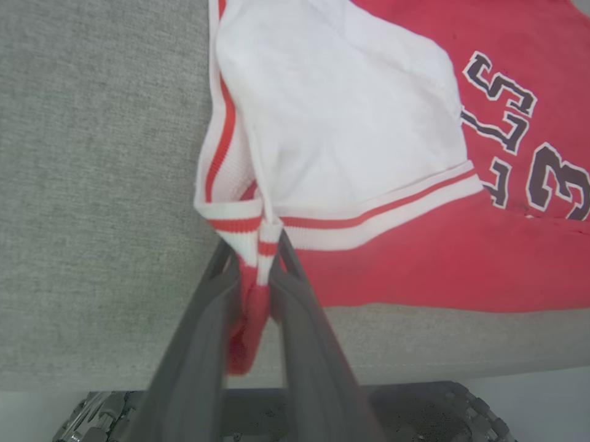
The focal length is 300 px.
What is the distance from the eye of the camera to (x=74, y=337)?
0.11 metres

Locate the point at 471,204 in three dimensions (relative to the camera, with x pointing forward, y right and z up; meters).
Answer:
(0.183, 0.102, 0.010)

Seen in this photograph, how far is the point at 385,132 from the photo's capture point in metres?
0.16

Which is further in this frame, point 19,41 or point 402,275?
point 402,275

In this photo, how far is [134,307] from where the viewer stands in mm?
122

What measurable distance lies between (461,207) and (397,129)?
0.06 metres

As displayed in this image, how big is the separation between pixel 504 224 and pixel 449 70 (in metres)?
0.10

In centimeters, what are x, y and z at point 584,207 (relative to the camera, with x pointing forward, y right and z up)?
(22.9, 21.1, 1.0)

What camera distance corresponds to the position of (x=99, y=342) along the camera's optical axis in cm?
11.8

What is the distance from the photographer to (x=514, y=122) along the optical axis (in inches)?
7.92

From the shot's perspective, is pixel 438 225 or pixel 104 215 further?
pixel 438 225

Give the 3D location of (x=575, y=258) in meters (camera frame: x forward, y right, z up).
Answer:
(0.220, 0.195, -0.026)

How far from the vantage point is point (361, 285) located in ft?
0.51

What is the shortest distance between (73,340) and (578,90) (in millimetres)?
365

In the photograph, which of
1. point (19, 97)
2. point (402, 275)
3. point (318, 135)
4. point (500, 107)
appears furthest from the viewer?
point (500, 107)

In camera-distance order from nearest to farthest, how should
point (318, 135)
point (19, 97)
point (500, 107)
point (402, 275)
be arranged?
point (19, 97) → point (318, 135) → point (402, 275) → point (500, 107)

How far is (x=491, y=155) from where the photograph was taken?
0.19 meters

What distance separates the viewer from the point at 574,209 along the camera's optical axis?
224mm

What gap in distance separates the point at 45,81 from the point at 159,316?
0.10 meters

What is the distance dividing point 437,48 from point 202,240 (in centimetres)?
16.7

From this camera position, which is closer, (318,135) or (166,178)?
(166,178)

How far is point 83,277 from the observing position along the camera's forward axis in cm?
11.2

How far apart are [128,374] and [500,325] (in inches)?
8.84
